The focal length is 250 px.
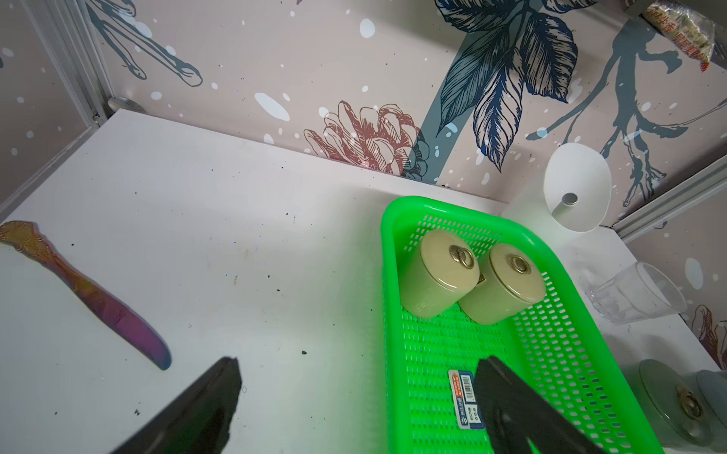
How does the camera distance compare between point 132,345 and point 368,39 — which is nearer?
point 132,345

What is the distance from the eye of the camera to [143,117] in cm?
40.9

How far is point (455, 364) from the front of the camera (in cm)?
31.4

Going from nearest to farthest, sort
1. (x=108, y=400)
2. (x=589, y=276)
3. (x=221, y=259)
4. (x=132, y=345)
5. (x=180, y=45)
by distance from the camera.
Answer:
(x=108, y=400)
(x=132, y=345)
(x=221, y=259)
(x=180, y=45)
(x=589, y=276)

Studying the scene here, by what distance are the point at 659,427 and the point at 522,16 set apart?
20.31 inches

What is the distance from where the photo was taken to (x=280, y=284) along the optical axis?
31.5cm

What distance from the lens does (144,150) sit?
1.224 feet

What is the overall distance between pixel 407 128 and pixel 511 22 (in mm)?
209

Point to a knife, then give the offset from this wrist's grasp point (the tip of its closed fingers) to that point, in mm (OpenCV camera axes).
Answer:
(90, 298), offset (-264, 20, 155)

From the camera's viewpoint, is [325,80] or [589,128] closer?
[325,80]

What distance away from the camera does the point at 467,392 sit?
0.970ft

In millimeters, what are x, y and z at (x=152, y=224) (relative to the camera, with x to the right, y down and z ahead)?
(-253, 3, 312)

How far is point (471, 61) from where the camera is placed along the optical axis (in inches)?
16.64

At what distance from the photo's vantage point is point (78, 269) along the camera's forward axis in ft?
0.859

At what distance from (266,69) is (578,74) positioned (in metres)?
0.536

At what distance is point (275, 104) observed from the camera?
0.451 metres

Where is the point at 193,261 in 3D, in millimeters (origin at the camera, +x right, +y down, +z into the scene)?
(-195, 43, 300)

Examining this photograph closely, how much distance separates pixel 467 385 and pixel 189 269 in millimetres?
348
